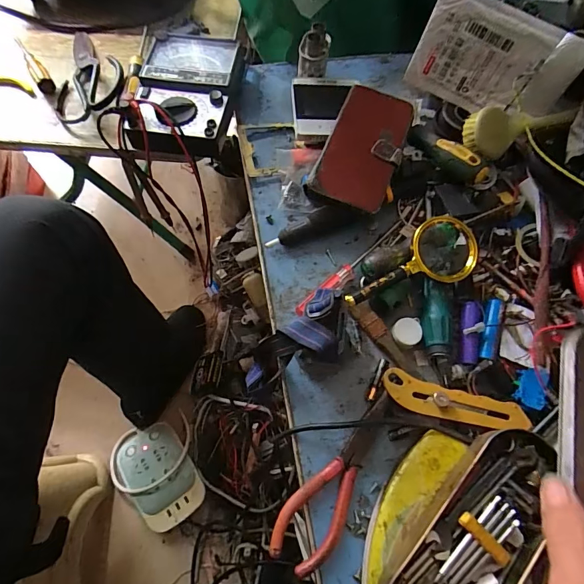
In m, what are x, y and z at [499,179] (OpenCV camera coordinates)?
(0.249, -0.135, 0.476)

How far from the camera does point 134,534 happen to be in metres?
0.732

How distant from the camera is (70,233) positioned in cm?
40.9

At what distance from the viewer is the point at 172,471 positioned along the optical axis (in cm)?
73.1

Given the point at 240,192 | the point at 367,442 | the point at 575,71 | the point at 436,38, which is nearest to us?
the point at 367,442

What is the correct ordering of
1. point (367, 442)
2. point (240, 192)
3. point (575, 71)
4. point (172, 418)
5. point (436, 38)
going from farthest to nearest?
1. point (240, 192)
2. point (172, 418)
3. point (436, 38)
4. point (575, 71)
5. point (367, 442)

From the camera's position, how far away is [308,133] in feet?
1.538

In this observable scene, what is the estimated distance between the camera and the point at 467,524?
0.292 m

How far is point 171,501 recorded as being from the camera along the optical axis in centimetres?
72.1

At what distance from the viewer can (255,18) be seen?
2.113 ft

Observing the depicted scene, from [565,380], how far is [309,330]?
0.609ft

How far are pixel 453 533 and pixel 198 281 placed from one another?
2.511ft

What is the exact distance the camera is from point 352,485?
352 mm

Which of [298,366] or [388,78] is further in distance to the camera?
[388,78]

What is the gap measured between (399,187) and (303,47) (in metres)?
0.206

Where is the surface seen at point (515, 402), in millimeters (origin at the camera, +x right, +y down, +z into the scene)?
(212, 105, 377)

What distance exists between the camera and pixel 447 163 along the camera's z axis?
463mm

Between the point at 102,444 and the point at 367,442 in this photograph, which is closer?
the point at 367,442

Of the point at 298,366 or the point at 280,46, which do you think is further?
the point at 280,46

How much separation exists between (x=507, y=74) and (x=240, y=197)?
2.212 ft

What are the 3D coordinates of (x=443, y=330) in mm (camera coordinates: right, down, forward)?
(148, 37, 387)

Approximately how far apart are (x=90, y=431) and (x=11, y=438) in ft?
1.572

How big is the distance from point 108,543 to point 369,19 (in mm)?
1111
